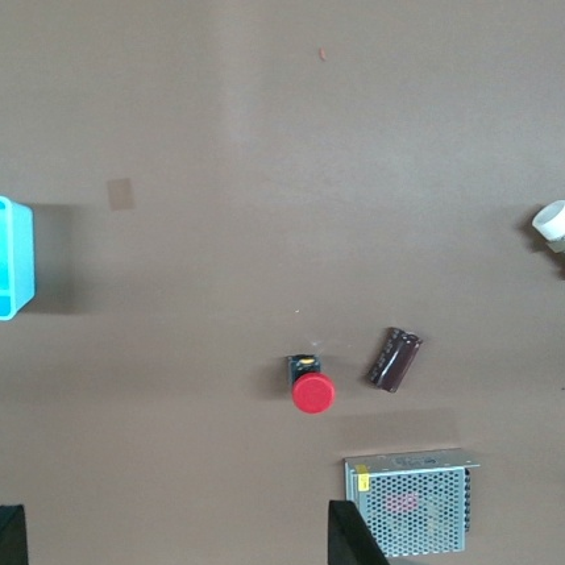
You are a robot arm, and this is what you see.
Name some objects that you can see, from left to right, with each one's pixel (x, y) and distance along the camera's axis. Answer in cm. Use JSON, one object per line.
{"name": "red push button", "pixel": [312, 393], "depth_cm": 46.2}
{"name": "metal power supply", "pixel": [411, 503], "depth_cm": 52.8}

